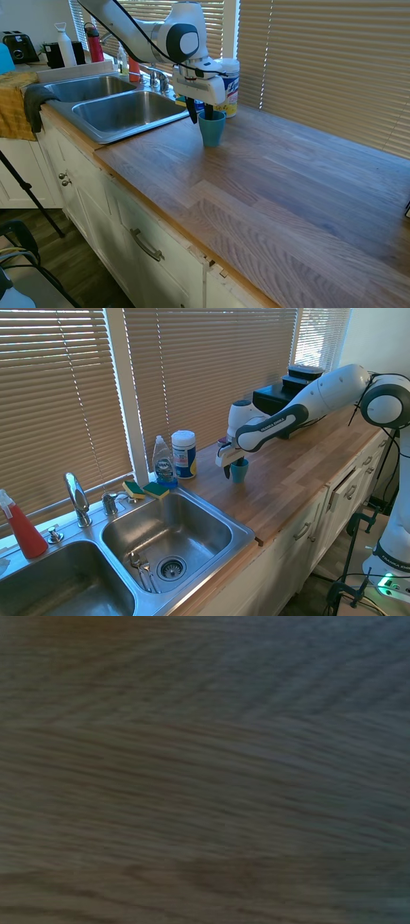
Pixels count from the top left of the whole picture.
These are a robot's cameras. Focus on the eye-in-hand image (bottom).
What's the depth of pixel (338,775) in this frame? (Unit: centimeters) -> 19 centimetres
What's the camera's distance to pixel (371,651)? (Unit: centimeters) -> 20 centimetres
How far is pixel (98,699) from where the picture was taken? (Unit: centimeters) -> 19 centimetres
What's the camera depth reading for pixel (346,852)? (Unit: centimeters) -> 18 centimetres
Say the depth of pixel (358,805). (Unit: centimeters) -> 19 centimetres
Say the depth of pixel (138,724). (Unit: centimeters) -> 19 centimetres
How far into the scene is pixel (269,917), counting from the camera? (Unit: centimeters) -> 18 centimetres
